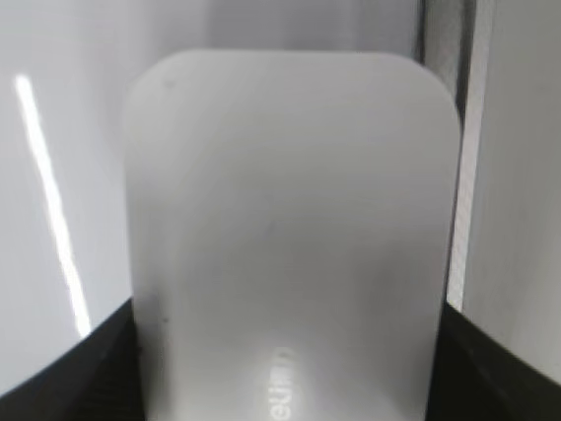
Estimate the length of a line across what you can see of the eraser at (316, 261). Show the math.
True size ≈ 6.1 cm
Endpoints: (130, 261), (447, 261)
Size in pixels = 447 - 130 = 317 px
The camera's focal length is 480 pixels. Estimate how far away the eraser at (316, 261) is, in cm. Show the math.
Depth = focal length · true size / size in pixels = 480 · 6.1 / 317 = 9.2 cm
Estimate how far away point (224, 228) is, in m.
0.090
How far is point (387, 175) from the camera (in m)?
0.088
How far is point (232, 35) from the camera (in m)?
0.150
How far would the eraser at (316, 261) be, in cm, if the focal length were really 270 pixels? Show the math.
Depth = focal length · true size / size in pixels = 270 · 6.1 / 317 = 5.2 cm
